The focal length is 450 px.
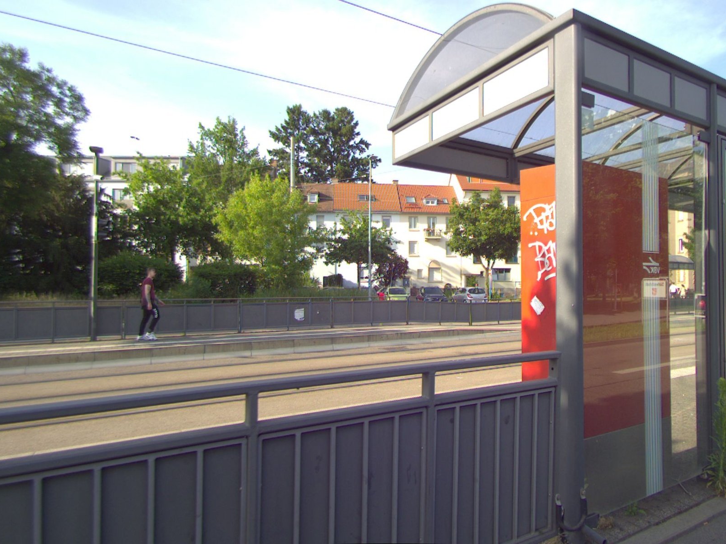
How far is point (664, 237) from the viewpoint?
2.78m

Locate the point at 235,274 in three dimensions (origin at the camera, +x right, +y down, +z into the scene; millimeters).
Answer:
(-6541, 132, 23577)

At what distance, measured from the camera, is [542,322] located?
2.63 metres

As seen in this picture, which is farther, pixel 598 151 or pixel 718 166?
pixel 598 151

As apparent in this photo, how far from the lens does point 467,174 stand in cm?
408

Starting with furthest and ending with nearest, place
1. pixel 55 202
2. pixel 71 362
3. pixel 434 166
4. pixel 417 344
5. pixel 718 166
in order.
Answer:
1. pixel 55 202
2. pixel 417 344
3. pixel 71 362
4. pixel 434 166
5. pixel 718 166

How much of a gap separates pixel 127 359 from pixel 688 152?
968 cm

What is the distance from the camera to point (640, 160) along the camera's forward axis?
2494 mm

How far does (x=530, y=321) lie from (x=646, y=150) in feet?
3.89

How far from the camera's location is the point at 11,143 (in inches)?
771

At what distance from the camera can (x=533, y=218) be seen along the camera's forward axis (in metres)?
2.68

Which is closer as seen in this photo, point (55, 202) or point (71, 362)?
point (71, 362)

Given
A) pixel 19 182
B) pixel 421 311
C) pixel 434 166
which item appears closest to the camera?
pixel 434 166

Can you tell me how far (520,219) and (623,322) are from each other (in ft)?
2.85

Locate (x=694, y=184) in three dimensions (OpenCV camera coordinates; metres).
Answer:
(2.23, -0.56, 2.86)

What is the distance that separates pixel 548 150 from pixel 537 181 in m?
0.44

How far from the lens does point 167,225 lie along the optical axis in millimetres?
27673

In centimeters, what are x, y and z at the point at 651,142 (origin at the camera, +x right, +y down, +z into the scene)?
(166, -71, 246)

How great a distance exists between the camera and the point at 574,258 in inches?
91.2

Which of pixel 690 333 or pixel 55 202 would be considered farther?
pixel 55 202

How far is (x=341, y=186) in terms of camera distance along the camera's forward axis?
187 ft

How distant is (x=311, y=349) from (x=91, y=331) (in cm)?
536

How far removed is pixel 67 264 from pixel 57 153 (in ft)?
17.8
